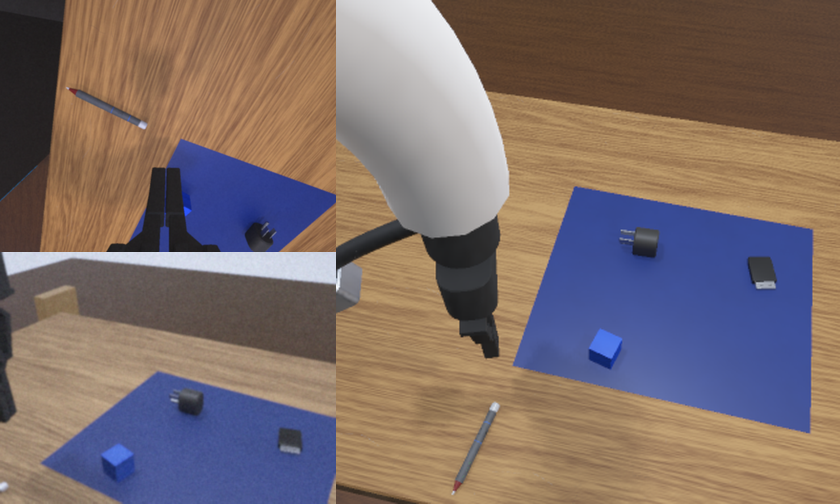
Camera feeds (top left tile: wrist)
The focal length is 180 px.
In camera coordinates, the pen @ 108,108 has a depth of 20 centimetres.
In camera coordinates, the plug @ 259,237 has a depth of 26 centimetres.
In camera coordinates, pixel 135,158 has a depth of 23 centimetres.
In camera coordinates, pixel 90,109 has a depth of 20 centimetres.
